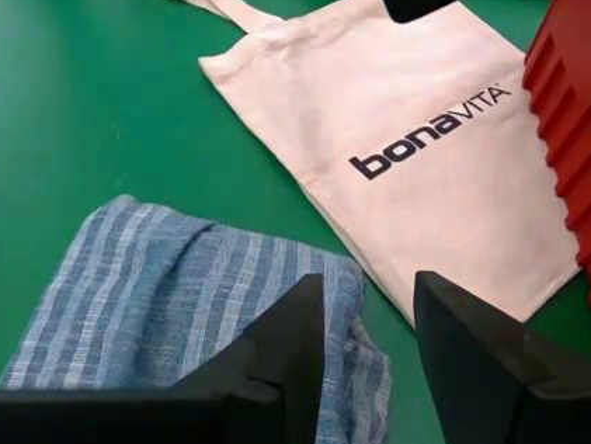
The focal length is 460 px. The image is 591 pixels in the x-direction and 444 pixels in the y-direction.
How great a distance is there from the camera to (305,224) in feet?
1.129

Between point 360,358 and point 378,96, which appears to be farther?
point 378,96

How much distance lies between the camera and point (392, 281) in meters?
0.320

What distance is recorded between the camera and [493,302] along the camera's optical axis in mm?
317

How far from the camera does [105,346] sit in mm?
244

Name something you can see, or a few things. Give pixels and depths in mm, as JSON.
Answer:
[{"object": "tote bag", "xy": [420, 167], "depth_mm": 373}]

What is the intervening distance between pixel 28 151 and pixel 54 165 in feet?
0.085

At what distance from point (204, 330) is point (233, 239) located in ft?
0.224

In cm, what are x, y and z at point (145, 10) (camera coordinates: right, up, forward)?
(-14.9, 21.1, 46.1)

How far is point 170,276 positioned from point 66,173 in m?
0.150

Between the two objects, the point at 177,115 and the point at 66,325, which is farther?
the point at 177,115

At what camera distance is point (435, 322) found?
0.086m

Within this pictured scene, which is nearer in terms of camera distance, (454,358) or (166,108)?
(454,358)

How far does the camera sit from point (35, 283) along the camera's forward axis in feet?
1.014

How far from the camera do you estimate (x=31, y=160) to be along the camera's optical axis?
35.9cm

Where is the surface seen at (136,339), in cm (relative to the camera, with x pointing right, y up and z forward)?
(-8.2, -6.1, 24.0)

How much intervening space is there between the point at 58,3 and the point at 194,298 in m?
0.372

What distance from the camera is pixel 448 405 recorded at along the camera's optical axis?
82 millimetres
